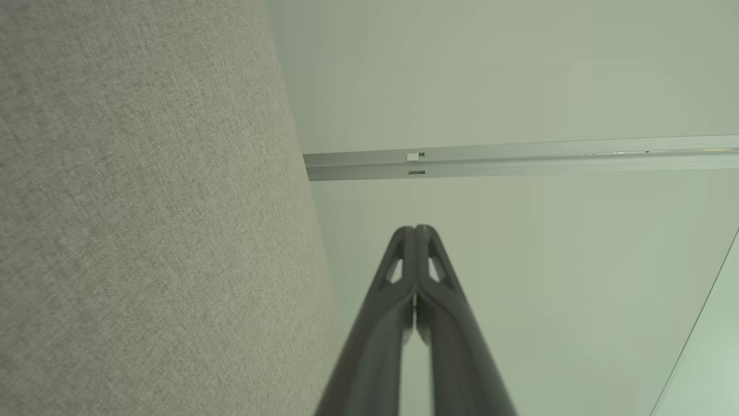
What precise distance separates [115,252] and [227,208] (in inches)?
3.55

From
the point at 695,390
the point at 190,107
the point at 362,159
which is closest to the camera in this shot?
the point at 190,107

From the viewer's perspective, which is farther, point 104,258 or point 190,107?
point 190,107

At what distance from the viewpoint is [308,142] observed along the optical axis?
0.753m

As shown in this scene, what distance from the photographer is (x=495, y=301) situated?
34.74 inches

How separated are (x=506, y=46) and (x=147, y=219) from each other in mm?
611

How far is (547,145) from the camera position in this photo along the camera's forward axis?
2.178ft

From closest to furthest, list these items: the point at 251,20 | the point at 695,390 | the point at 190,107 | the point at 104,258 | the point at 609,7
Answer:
the point at 104,258 < the point at 190,107 < the point at 251,20 < the point at 609,7 < the point at 695,390

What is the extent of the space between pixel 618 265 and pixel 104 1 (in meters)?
0.942

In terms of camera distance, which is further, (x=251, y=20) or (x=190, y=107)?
(x=251, y=20)

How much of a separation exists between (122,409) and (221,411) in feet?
0.268

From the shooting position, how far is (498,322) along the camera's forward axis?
0.916 m

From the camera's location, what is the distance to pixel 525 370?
968 mm

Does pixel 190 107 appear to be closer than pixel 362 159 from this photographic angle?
Yes

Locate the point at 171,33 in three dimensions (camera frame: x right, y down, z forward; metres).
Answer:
(-0.111, -0.098, 0.210)

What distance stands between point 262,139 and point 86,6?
158mm

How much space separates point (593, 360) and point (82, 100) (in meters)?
1.168

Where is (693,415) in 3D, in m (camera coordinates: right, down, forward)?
(0.994, 0.642, 0.948)

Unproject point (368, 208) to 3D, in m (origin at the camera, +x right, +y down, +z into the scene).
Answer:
(0.002, 0.000, 0.820)

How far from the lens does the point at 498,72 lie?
0.621m

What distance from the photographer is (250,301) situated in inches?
11.00

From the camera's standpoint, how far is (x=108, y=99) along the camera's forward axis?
0.170m

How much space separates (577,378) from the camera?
960mm
